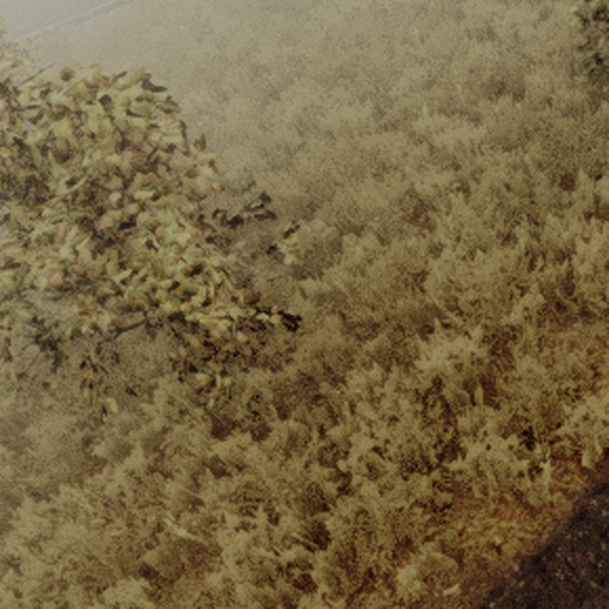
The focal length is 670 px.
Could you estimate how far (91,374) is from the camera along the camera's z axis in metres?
5.03

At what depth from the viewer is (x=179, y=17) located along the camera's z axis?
1461 centimetres

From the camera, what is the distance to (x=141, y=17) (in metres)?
16.3

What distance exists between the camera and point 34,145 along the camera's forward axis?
4.76m

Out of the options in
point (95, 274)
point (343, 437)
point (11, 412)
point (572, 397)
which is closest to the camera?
point (572, 397)

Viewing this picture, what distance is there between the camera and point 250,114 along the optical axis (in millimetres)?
9324

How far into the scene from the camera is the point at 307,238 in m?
6.64

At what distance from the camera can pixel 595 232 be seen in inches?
192

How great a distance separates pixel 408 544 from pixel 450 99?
5388mm

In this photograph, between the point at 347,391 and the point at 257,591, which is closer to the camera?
the point at 257,591

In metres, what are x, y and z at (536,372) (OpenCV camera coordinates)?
(1.44, 0.42, 3.96)

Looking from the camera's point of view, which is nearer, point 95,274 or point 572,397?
point 572,397

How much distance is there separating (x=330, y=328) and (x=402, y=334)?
0.61 metres

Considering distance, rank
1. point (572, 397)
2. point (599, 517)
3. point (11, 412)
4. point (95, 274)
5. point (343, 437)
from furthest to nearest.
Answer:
point (11, 412)
point (95, 274)
point (343, 437)
point (572, 397)
point (599, 517)

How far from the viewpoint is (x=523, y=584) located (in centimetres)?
365

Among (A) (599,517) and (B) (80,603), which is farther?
(B) (80,603)

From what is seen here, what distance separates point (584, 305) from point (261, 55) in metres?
7.08

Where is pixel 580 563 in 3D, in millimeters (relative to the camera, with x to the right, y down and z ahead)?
(1571, 1475, 3573)

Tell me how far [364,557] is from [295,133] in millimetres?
5528

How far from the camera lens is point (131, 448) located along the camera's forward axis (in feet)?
19.3

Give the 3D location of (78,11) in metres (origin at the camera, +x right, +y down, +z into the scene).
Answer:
(-5.76, -7.77, 19.35)

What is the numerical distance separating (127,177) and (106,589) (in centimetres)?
278

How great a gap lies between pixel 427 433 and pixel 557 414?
33.7 inches
